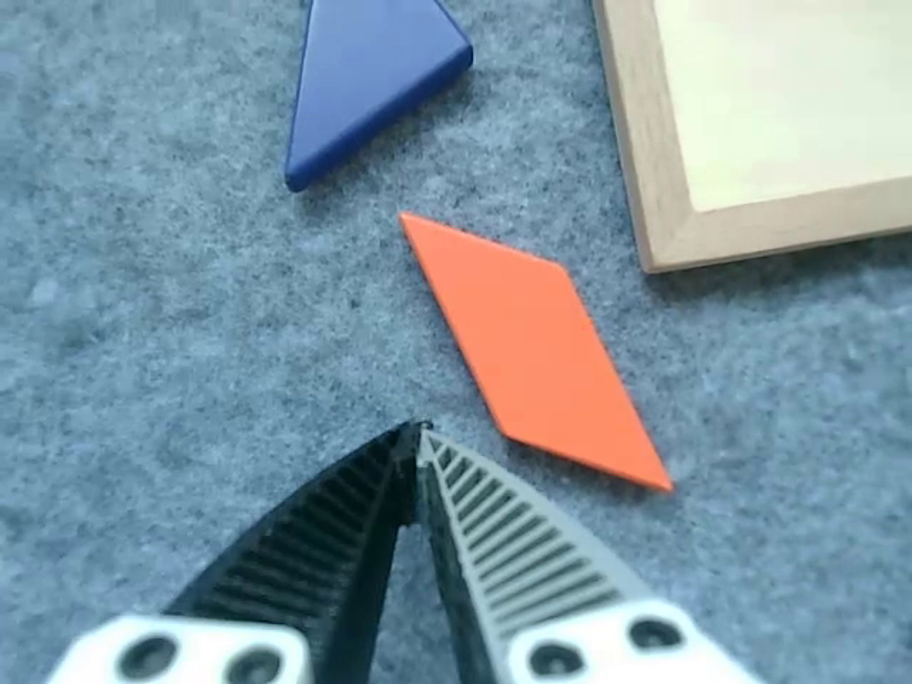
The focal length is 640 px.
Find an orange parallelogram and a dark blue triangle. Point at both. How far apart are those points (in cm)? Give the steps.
Orange parallelogram: at (535, 351), depth ≈ 12.3 cm
Dark blue triangle: at (371, 70), depth ≈ 12.7 cm
Gap in the image plane ≈ 6.4 cm
Depth gap = 12.7 - 12.3 = 0.4 cm
Straight-line distance = sqrt(gap in the image plane^2 + depth gap^2) = sqrt(6.4^2 + 0.4^2) = 6.4 cm
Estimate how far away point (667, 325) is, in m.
0.13
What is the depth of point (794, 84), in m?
0.13
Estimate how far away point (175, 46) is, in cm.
13.7
